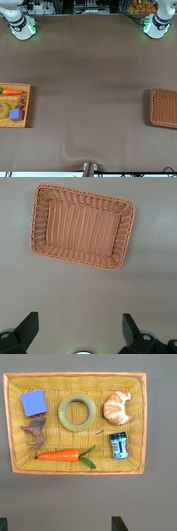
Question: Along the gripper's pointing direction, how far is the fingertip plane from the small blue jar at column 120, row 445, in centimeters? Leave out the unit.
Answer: 37.0

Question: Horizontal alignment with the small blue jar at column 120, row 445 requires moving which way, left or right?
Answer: right

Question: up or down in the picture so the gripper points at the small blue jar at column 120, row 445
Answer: up

